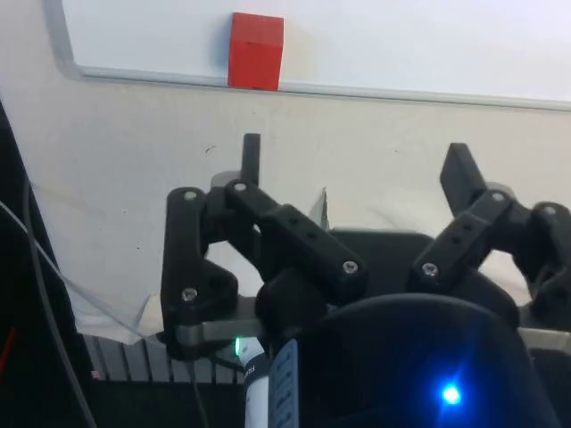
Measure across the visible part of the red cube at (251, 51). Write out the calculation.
Actual size ≈ 4.9 cm
Edges: (228, 49), (282, 54)
Size in the image = √((282 - 228)² + (54 - 49)²) = 54 px
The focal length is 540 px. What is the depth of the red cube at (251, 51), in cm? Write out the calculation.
Distance = focal length · actual size / size in the image = 540 · 4.9 / 54 = 49.0 cm
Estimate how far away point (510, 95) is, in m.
0.599
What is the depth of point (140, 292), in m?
0.848
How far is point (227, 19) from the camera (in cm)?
52.7
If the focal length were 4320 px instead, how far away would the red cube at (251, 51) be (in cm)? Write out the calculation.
Distance = focal length · actual size / size in the image = 4320 · 4.9 / 54 = 392.0 cm
